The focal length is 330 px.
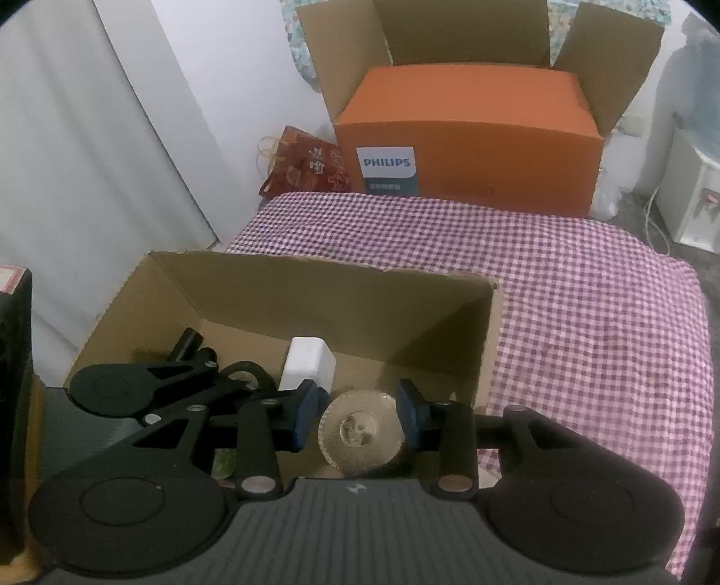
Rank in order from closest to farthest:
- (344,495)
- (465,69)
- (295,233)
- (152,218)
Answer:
(344,495) → (295,233) → (465,69) → (152,218)

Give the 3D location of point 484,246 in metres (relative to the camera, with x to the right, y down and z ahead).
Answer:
(0.126, -0.060, 0.315)

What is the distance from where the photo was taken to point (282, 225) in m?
0.425

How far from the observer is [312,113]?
3.843 ft

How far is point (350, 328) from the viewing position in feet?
0.798

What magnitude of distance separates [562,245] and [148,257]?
40.0 cm

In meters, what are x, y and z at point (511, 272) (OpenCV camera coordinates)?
(0.143, -0.031, 0.290)

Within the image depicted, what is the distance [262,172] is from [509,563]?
115.6 centimetres

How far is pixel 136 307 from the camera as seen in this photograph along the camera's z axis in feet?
0.867

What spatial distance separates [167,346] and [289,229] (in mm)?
207

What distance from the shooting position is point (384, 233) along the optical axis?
0.364 metres

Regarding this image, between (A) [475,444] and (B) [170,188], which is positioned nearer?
(A) [475,444]

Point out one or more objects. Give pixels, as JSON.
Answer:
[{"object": "gold jar lid", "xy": [360, 432]}]

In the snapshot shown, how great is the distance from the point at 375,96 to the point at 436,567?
597 millimetres

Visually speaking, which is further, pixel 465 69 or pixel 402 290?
pixel 465 69

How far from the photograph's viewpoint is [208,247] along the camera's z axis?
1.271m

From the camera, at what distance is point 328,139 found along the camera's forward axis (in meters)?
1.249

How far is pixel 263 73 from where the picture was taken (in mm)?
895
